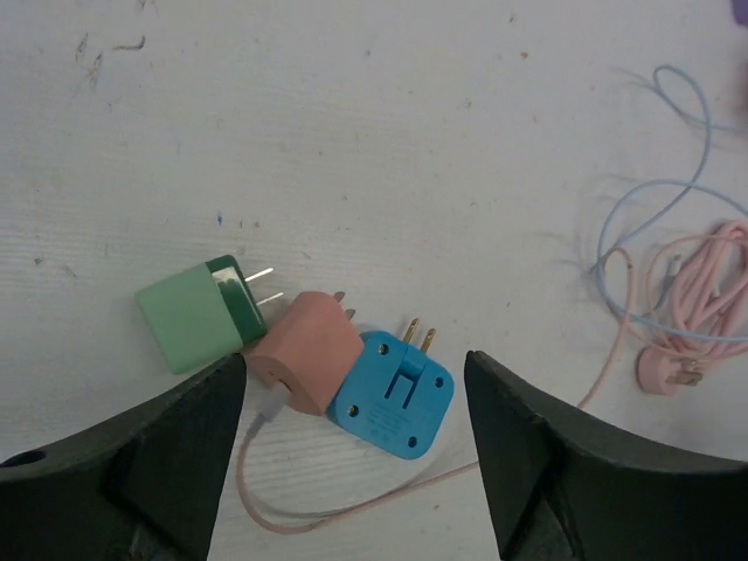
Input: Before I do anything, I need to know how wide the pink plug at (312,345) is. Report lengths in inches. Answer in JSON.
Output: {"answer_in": 1.6}
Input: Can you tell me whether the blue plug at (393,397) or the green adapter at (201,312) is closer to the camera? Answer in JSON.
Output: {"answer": "green adapter"}
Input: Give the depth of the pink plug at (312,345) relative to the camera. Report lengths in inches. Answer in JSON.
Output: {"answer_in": 8.5}
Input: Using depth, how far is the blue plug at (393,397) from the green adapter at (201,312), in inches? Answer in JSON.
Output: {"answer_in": 4.2}
